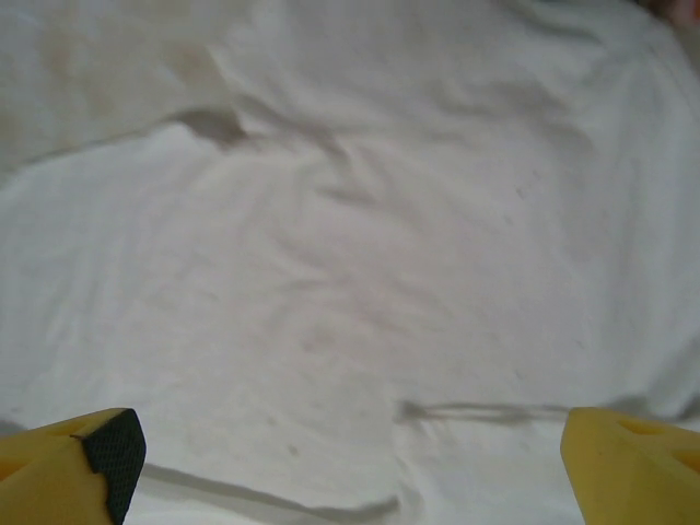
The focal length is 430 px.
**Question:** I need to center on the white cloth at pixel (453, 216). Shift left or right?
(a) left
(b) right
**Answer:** (b)

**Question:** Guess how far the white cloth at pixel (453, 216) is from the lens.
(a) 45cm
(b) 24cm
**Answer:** (b)

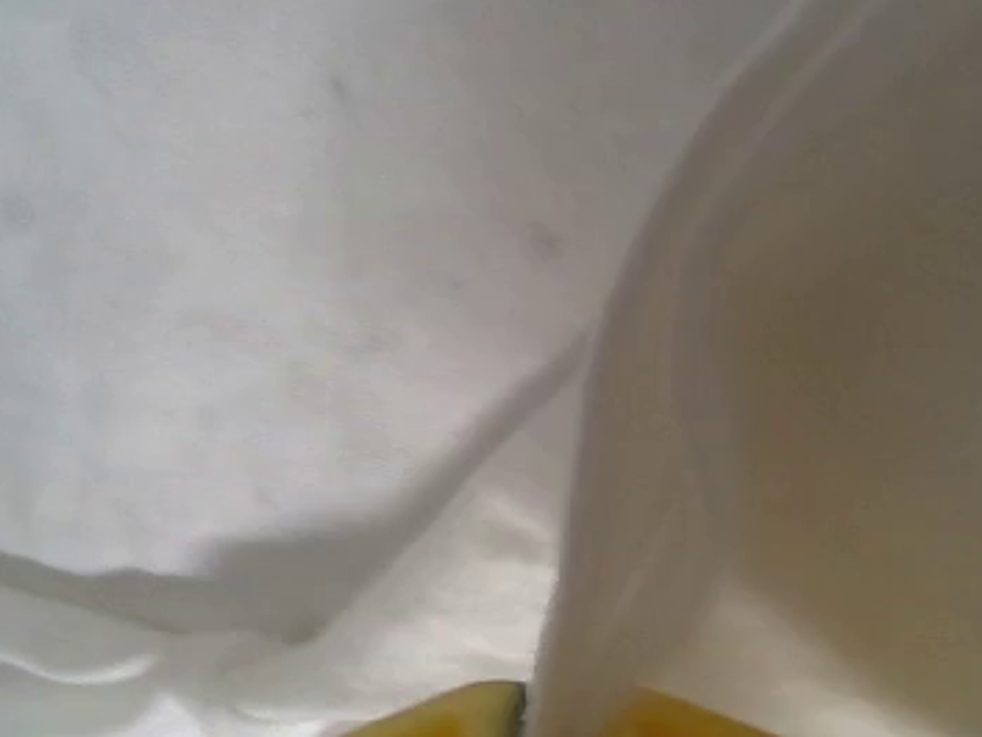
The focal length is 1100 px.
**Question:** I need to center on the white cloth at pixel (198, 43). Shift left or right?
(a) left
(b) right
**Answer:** (a)

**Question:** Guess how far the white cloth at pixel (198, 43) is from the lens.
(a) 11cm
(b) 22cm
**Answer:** (a)

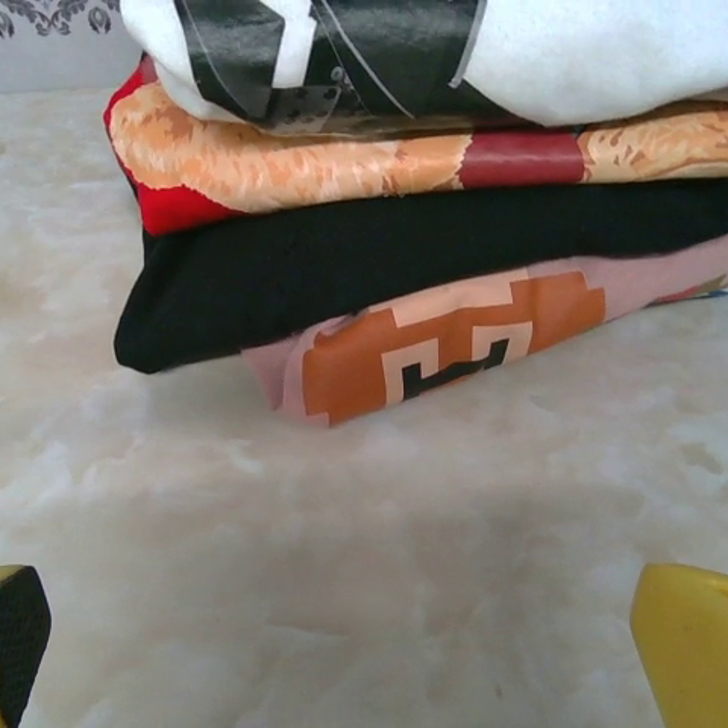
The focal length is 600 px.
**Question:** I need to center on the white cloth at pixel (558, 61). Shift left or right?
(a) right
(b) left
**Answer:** (a)

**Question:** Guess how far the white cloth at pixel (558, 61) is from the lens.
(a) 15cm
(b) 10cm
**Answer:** (a)

